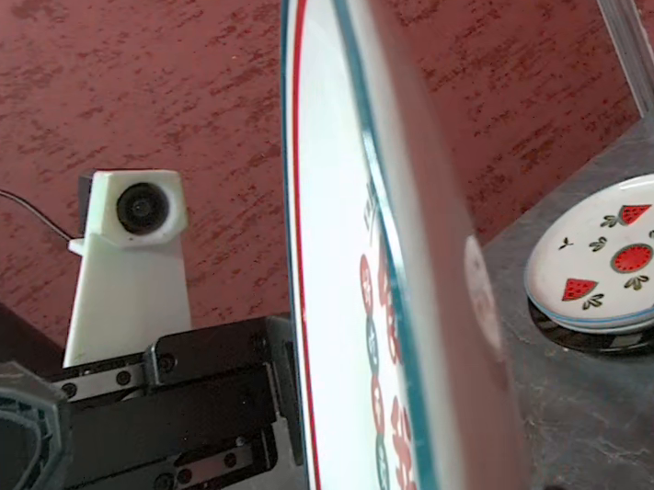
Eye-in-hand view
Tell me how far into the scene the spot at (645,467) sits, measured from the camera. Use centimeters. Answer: About 38.2 centimeters.
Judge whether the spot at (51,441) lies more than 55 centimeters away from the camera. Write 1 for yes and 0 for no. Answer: 0
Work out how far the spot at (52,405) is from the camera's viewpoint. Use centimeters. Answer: 21.6 centimeters.
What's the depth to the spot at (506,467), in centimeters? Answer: Around 6.6 centimeters.
